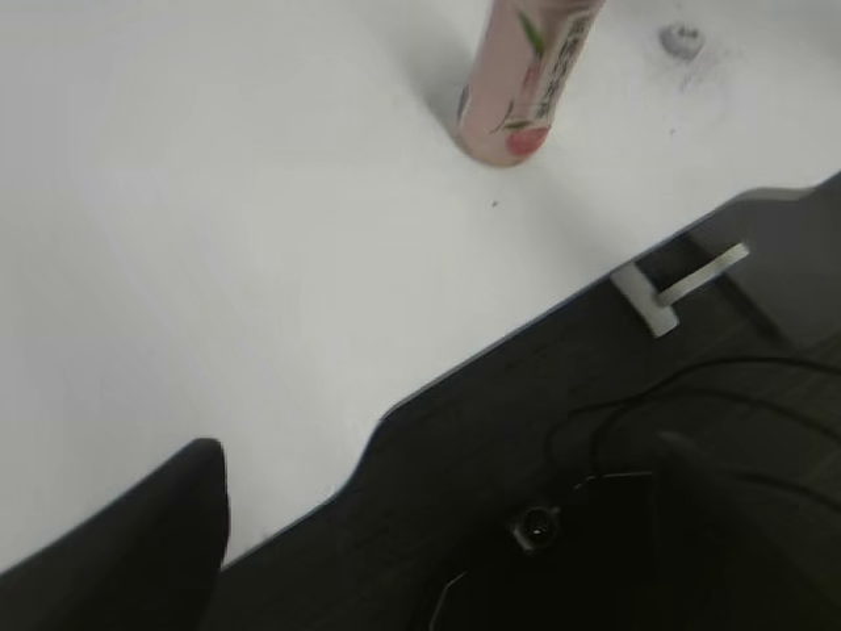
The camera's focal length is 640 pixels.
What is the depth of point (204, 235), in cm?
40.7
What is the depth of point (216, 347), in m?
0.376
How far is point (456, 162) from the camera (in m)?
0.452
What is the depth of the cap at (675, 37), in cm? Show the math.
True span: about 3.4 cm
Opposite edges: (661, 30), (699, 49)
Span in pixels = sqrt((699 - 661)^2 + (49 - 30)^2) = 42 px
Distance from the camera = focal length * true span / span in pixels = 640 * 3.4 / 42 = 51.8 cm
